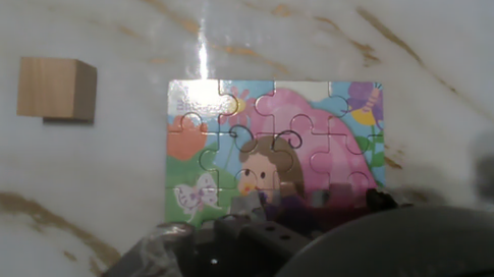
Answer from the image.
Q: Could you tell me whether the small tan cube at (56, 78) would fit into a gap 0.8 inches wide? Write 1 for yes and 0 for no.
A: 0
